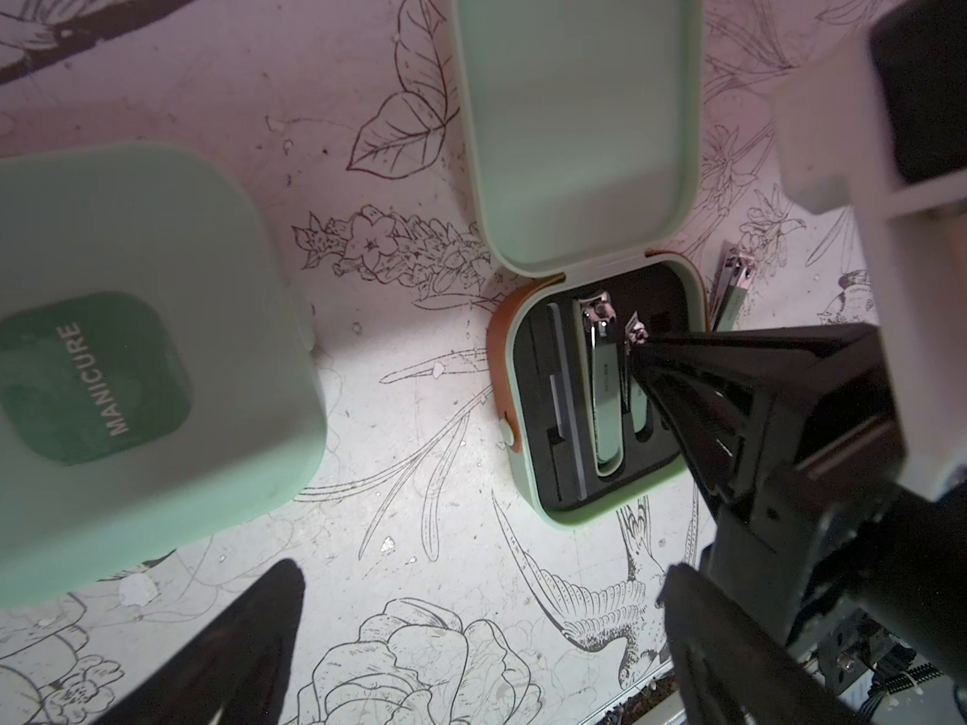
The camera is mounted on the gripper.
How far must the arm move sideways so the gripper is aligned with the darker green matt label at (84,373)?
Answer:
The lateral shift required before the jaws line up with the darker green matt label at (84,373) is 10.9 centimeters to the left.
What forward distance along the gripper's axis separates the fingertips from the darker green matt label at (84,373)?
Answer:
Moving straight along its axis, the tool tip reaches the level of the darker green matt label at (84,373) after 3.4 centimeters.
Gripper-frame vertical error to the darker green matt label at (84,373)?
Answer:
The vertical component of the darker green matt label at (84,373)'s offset from the gripper axis, in the wrist image, is 3.5 centimeters up.
Along the approach axis only, how far from the fingertips to the mint-green case at (125,416)?
Answer:
The approach depth from the fingertips to the mint-green case at (125,416) is about 3.3 centimeters.
